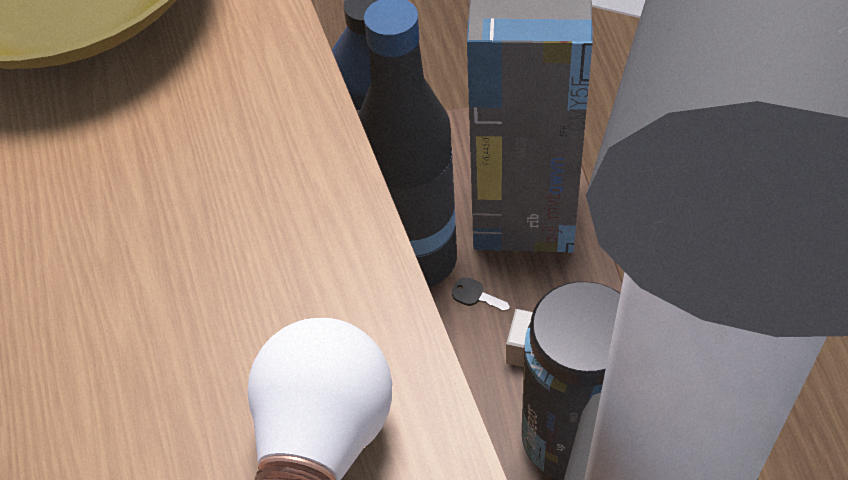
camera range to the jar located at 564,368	604 mm
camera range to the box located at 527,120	704 mm
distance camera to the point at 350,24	733 mm
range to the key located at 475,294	794 mm
